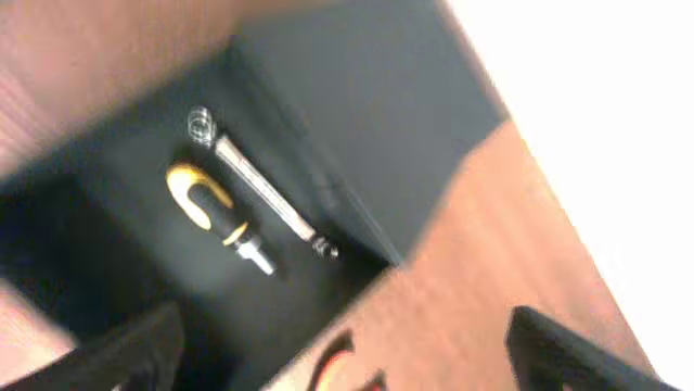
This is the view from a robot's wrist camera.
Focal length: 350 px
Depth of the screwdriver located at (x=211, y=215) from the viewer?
26.1 centimeters
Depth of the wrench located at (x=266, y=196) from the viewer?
29.7 centimeters
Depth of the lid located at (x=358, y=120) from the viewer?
27.6 centimeters
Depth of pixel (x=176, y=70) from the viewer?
28.0 centimeters
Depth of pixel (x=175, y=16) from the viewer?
28.0 centimeters
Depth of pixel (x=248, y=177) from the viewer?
29.0 centimeters
